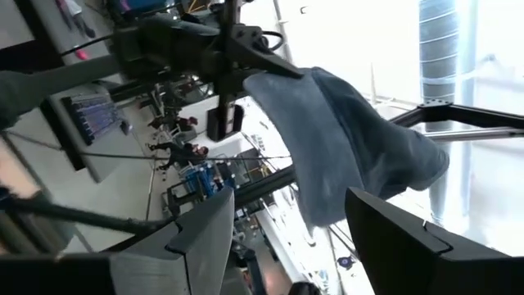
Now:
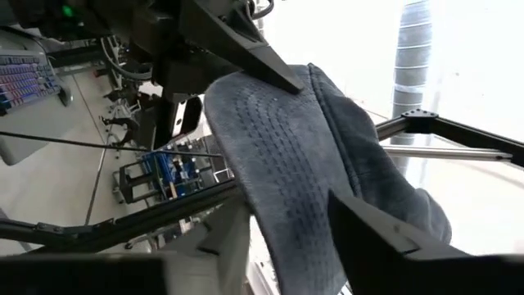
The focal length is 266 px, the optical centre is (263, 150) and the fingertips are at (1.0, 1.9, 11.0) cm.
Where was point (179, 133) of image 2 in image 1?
[231, 131]
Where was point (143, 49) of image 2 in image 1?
[206, 73]
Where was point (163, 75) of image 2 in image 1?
[218, 87]
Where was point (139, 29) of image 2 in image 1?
[204, 61]
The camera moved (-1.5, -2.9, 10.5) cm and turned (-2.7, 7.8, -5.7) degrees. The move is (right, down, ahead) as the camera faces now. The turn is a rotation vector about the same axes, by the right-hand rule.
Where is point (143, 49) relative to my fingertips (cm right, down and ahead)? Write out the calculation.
Match in image 1: (206, 73)
Lens distortion: small
Corrected for the turn = (206, 73) rotated by (2.7, -7.8, 5.7) degrees = (175, 49)
Parallax in x = 175 - 143 = 32 px
Pixels from centre = 175 - 263 = -88 px
Depth = (focal length * move right - pixels from centre * move ahead) / parallax = (266 * (-1.5) - (-88) * 10.5) / 32 = (-399 - (-924)) / 32 = 525 / 32 = 16.4 cm
Right of the camera = (x - centre x) * depth / focal length = (143 - 263) * 16.4 / 266 = -7.4 cm
Down from the camera = (y - centre y) * depth / focal length = (49 - 150) * 16.4 / 266 = -6.2 cm
Offset = (right, down, depth) - fingertips = (-7.4, -6.2, 16.4) - (1.0, 1.9, 11.0) = (-8.4, -8.1, 5.4) cm
Between the fingers? no
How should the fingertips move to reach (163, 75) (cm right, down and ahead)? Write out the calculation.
Match in image 1: (218, 87)
Lens distortion: small
Corrected for the turn = (218, 87) rotated by (2.7, -7.8, 5.7) degrees = (186, 65)
Parallax in x = 186 - 163 = 23 px
Pixels from centre = 186 - 263 = -77 px
Depth = (focal length * move right - pixels from centre * move ahead) / parallax = (266 * (-1.5) - (-77) * 10.5) / 23 = (-399 - (-808.5)) / 23 = 409.5 / 23 = 17.8 cm
Right of the camera = (x - centre x) * depth / focal length = (163 - 263) * 17.8 / 266 = -6.7 cm
Down from the camera = (y - centre y) * depth / focal length = (75 - 150) * 17.8 / 266 = -5.0 cm
Offset = (right, down, depth) - fingertips = (-6.7, -5.0, 17.8) - (1.0, 1.9, 11.0) = (-7.7, -6.9, 6.8) cm
Between the fingers? no
